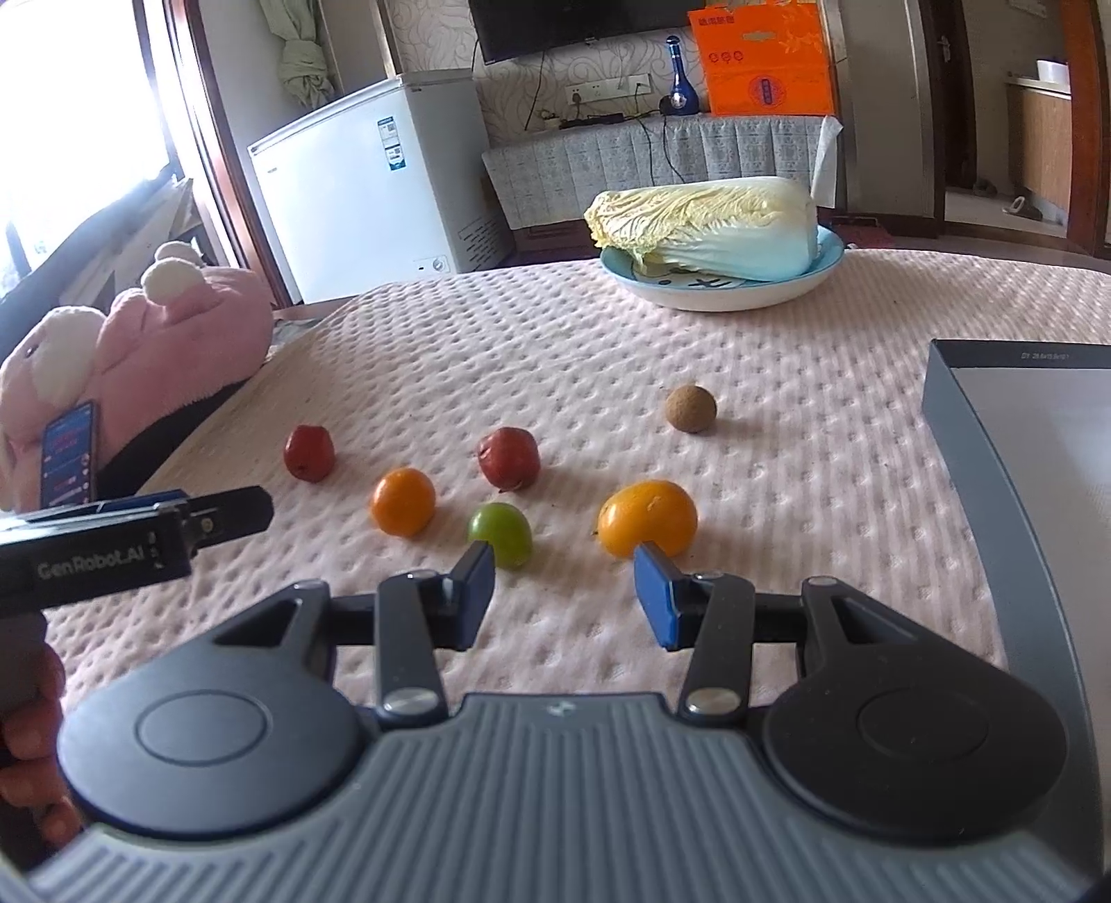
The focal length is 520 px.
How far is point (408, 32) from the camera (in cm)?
173.9
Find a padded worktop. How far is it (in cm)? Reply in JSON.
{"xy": [764, 390], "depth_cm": 27.5}
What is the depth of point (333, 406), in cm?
36.3
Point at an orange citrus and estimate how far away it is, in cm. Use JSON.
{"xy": [403, 502], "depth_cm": 23.0}
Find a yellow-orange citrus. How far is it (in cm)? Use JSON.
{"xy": [648, 518], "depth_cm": 18.6}
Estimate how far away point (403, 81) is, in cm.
134.0
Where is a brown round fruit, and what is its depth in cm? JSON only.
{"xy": [689, 408], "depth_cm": 25.0}
